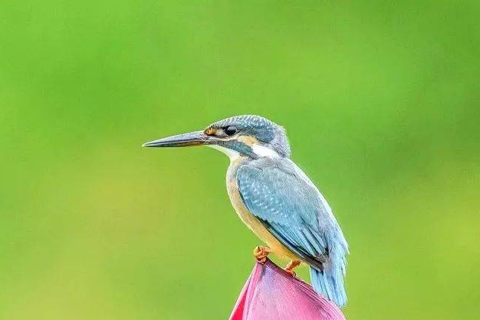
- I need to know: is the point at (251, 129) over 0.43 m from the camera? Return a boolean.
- True
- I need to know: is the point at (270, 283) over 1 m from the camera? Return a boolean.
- False
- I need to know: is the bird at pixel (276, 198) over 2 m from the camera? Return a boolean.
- False
